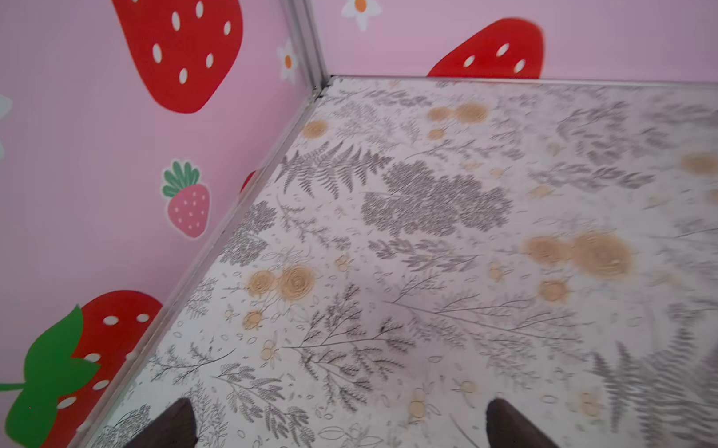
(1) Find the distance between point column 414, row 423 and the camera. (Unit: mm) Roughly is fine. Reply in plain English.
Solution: It's about 214 mm away.
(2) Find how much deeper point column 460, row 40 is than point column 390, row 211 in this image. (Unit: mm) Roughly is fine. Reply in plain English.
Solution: Point column 460, row 40 is farther by 97 mm.
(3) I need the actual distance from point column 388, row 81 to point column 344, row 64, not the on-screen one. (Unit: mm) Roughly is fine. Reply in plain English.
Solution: Estimated: 84 mm.
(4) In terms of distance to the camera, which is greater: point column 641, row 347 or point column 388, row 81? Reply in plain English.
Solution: I think point column 388, row 81.
